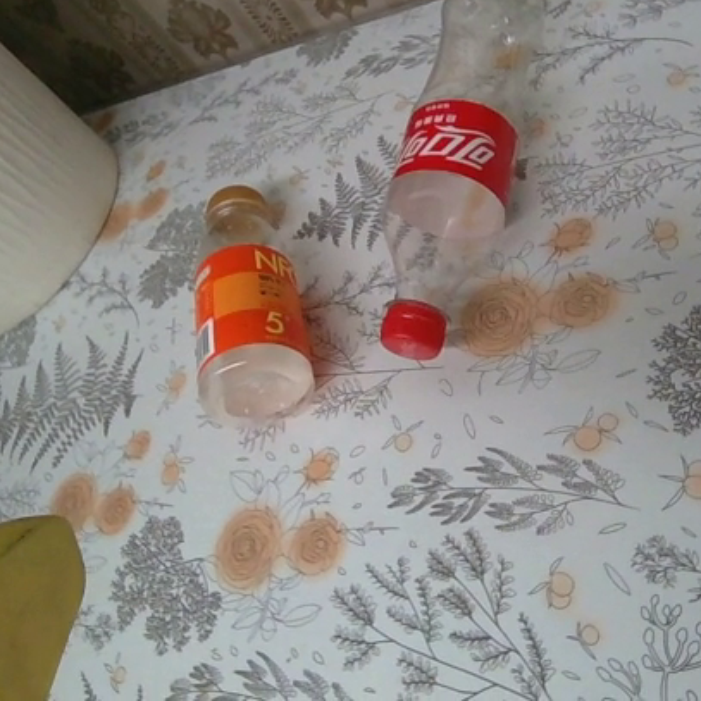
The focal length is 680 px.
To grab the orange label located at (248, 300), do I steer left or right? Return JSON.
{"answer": "left"}
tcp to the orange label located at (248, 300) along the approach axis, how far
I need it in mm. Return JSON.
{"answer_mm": 238}
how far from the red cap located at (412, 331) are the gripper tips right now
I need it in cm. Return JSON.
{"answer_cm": 21.4}
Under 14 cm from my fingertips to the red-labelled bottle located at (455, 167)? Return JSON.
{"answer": false}
